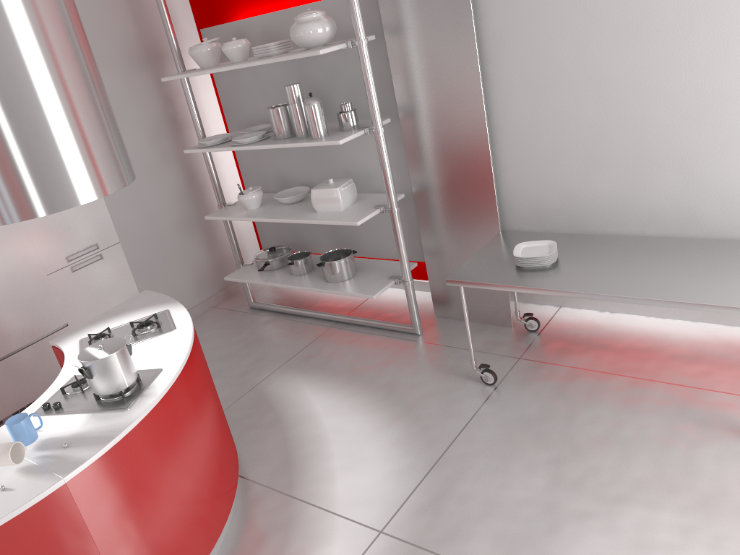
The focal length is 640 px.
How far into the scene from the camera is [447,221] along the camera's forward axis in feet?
13.7

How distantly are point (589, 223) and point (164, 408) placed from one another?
2.51 metres

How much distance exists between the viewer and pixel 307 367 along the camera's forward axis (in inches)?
169

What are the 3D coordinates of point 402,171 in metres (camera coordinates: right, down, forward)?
(0.22, -0.71, 4.30)

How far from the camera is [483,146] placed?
12.4 feet

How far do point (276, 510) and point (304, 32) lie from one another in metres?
2.64

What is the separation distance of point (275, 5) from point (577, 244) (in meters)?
2.82

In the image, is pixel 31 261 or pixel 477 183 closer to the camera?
pixel 477 183

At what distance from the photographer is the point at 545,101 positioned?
353cm

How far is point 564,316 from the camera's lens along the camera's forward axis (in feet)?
13.9

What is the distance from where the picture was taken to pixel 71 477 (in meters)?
2.18

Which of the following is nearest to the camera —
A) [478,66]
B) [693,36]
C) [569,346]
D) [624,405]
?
[693,36]

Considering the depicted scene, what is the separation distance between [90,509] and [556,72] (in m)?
2.99

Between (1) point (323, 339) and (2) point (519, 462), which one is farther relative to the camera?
(1) point (323, 339)

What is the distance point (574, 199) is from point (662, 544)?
190 centimetres

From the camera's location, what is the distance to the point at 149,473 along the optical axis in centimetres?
246

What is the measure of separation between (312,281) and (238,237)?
1501 mm

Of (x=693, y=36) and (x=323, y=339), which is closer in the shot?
(x=693, y=36)

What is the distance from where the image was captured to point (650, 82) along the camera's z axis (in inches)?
125

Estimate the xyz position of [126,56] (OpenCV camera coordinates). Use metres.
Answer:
(-1.82, -1.66, 4.79)

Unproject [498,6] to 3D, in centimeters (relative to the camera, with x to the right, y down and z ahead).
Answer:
(70, -146, 346)

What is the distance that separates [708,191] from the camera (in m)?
3.25

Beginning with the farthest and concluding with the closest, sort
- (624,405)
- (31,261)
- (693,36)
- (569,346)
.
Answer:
(31,261) → (569,346) → (624,405) → (693,36)
